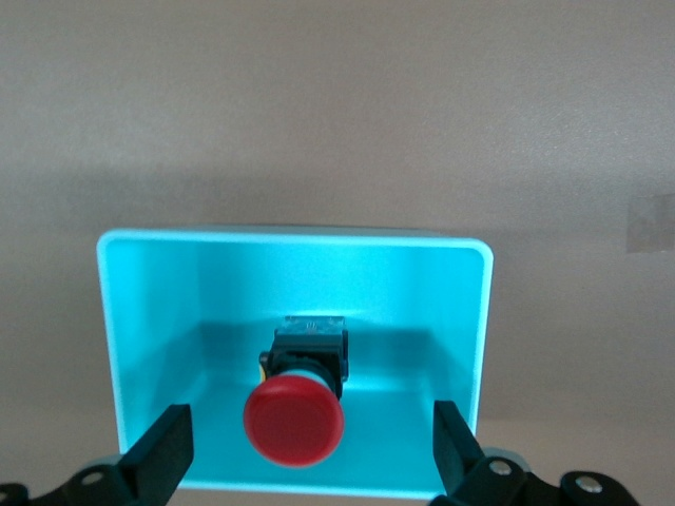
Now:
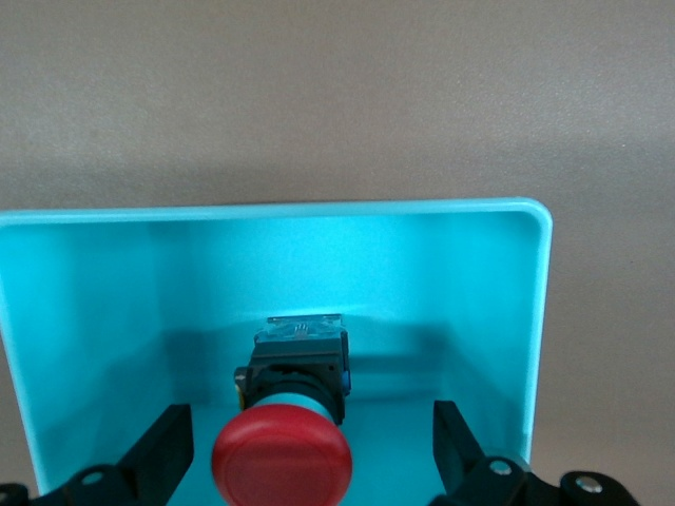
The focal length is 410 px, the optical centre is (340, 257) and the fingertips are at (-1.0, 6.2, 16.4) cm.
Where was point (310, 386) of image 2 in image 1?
[317, 367]
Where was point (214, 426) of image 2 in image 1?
[241, 395]
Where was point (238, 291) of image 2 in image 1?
[263, 294]
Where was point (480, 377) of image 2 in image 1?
[447, 372]
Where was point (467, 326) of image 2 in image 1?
[441, 333]
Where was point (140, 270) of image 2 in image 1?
[188, 274]
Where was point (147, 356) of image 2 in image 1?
[189, 340]
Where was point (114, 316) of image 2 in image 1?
[169, 308]
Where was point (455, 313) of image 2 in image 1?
[433, 322]
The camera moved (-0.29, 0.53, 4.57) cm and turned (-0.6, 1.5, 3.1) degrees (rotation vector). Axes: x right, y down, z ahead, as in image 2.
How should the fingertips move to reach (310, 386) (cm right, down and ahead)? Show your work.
In image 1: (317, 367)
Lens distortion: small
With the camera's turn undone = (317, 367) rotated by (0.6, -1.5, -3.1) degrees = (312, 364)
Parallax in y = 364 - 386 = -22 px
Pixels from centre = 364 - 257 = 107 px
Depth = (focal length × move down - pixels from centre × move ahead) / parallax = (410 × 0.53 - 107 × 4.57) / (-22) = (217.3 - 488.99) / (-22) = -271.69 / (-22) = 12.3 cm
Right of the camera = (x - centre x) × depth / focal length = (310 - 340) × 12.3 / 410 = -0.9 cm
Down from the camera = (y - centre y) × depth / focal length = (386 - 257) × 12.3 / 410 = 3.9 cm
From the fingertips = (right, down, depth) - fingertips = (-0.9, 3.9, 12.3) - (-1.0, 6.2, 16.4) = (0.1, -2.3, -4.1) cm
If I closed now, would that point be between the fingertips? no
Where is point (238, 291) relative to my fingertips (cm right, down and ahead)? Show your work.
In image 1: (263, 294)
Lens distortion: small
With the camera's turn undone = (263, 294) rotated by (0.6, -1.5, -3.1) degrees = (254, 294)
Parallax in x = 254 - 238 = 16 px
Pixels from centre = 254 - 340 = -86 px
Depth = (focal length × move right - pixels from centre × move ahead) / parallax = (410 × (-0.29) - (-86) × 4.57) / 16 = (-118.9 - (-393.02)) / 16 = 274.12 / 16 = 17.1 cm
Right of the camera = (x - centre x) × depth / focal length = (238 - 340) × 17.1 / 410 = -4.3 cm
Down from the camera = (y - centre y) × depth / focal length = (291 - 257) × 17.1 / 410 = 1.4 cm
From the fingertips = (right, down, depth) - fingertips = (-4.3, 1.4, 17.1) - (-1.0, 6.2, 16.4) = (-3.3, -4.8, 0.7) cm
If I closed now, would that point be between the fingertips? no
